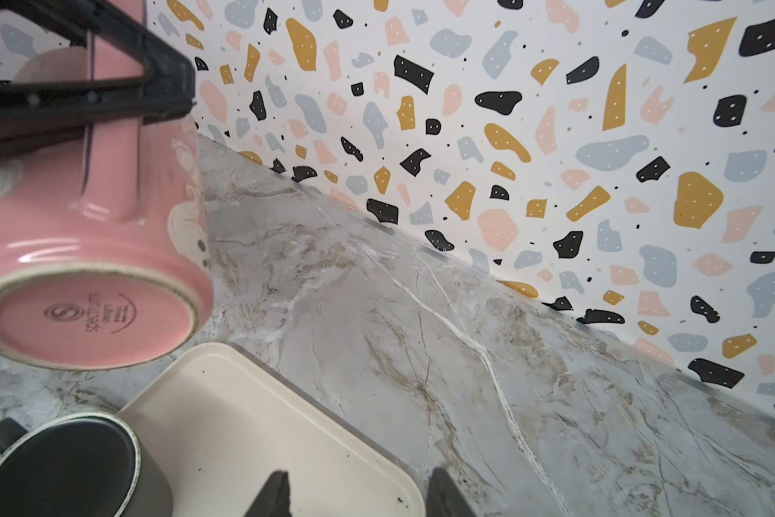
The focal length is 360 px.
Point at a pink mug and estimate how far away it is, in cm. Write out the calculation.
Position in the image: (82, 283)
Endpoints: (63, 143), (87, 369)
Span in pixels = sqrt((87 - 63)^2 + (369 - 143)^2) = 227 px
Actual span: about 8.8 cm
Distance = focal length * actual span / span in pixels = 360 * 8.8 / 227 = 14.0 cm
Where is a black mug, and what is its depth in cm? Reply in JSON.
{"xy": [75, 501], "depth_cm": 20.5}
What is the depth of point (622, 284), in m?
0.48
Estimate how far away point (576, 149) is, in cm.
41.6
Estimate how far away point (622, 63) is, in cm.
35.6
